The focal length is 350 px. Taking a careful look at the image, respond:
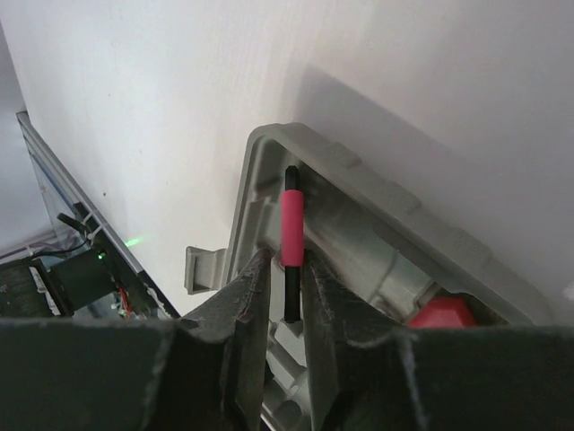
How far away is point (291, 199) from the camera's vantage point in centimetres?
13.4

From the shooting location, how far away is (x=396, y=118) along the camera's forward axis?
0.392ft

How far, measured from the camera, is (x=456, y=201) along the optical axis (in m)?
0.116

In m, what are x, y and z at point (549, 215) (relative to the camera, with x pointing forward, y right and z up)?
(0.099, 0.074, 0.000)

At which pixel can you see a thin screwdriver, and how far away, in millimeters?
(291,219), 133 millimeters

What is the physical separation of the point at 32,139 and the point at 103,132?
32.0 centimetres

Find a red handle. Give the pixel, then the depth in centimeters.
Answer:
(444,314), 11.8 centimeters

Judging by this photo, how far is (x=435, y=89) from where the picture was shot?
107mm

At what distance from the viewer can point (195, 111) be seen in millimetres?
202

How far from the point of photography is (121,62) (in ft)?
0.791

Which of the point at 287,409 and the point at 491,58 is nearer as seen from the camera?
the point at 491,58

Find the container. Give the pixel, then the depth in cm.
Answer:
(261, 152), 14.3 cm

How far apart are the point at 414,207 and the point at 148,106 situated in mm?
199

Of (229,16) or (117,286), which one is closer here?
(229,16)

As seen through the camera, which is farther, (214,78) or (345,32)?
(214,78)

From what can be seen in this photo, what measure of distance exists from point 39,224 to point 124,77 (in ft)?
2.061

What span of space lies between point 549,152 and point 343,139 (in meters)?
0.067

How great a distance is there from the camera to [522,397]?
1.20 inches

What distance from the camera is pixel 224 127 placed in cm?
18.8

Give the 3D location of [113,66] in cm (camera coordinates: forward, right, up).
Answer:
(25.2, -12.8, 10.8)
